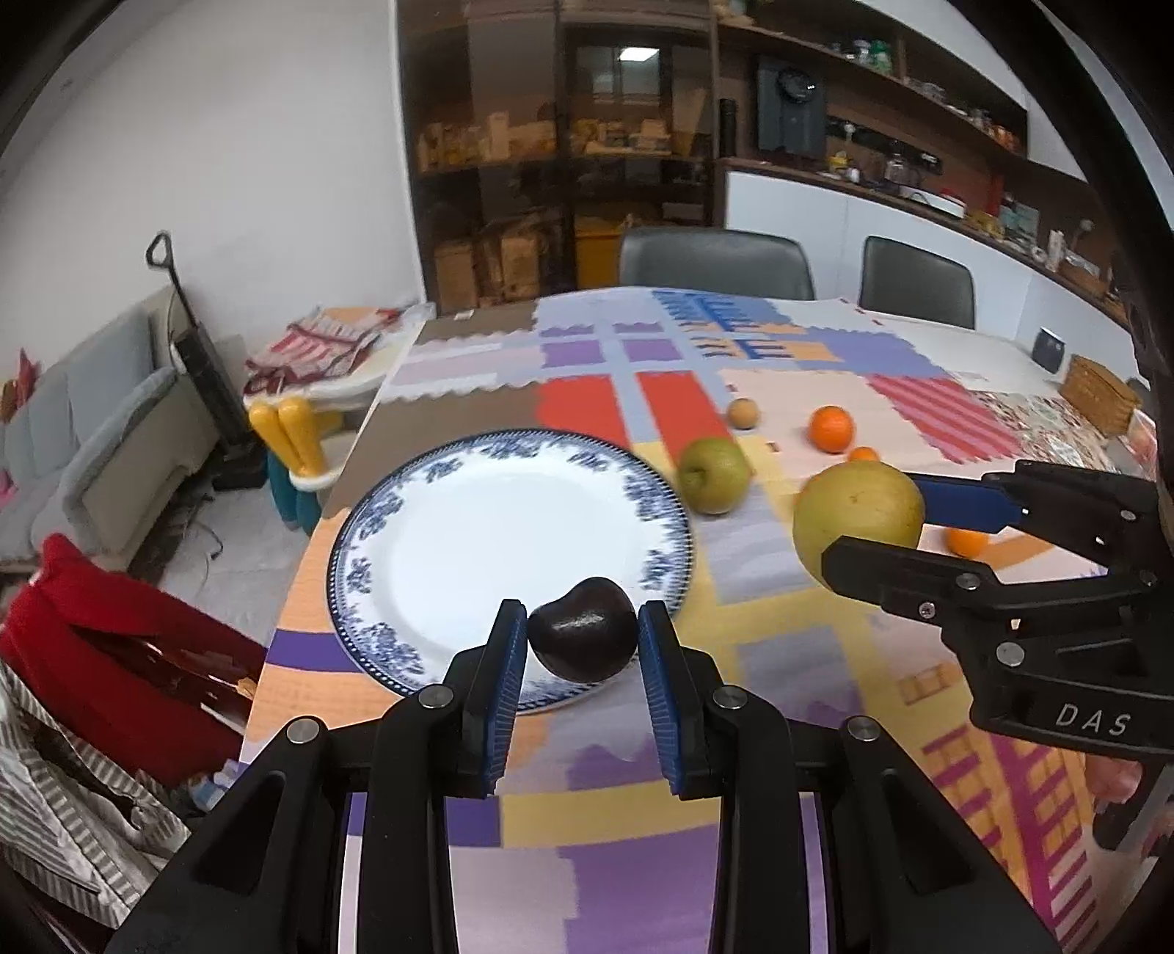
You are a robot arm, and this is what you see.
In terms of the image's left and right, which way does the dark round fruit at <585, 634> go to reach the big orange at <829, 428>?
=> right
Going by the photo, to move the big orange at <829, 428> to where the blue-rimmed white plate at <483, 521> is, would you go right or left?
=> left
Hey, can you tell me if the dark round fruit at <585, 634> is narrower than 5.3 centimetres? (Y/N)
=> Y
To reach the dark round fruit at <585, 634> in this image, which way should the big orange at <829, 428> go vertically?
=> down
When the blue-rimmed white plate at <483, 521> is moved over to the dark round fruit at <585, 634>, does it end up farther from the camera or closer to it?
=> closer
From the camera's point of view, does the big orange at <829, 428> need to move closer or farther to get to the dark round fruit at <585, 634>?
=> closer
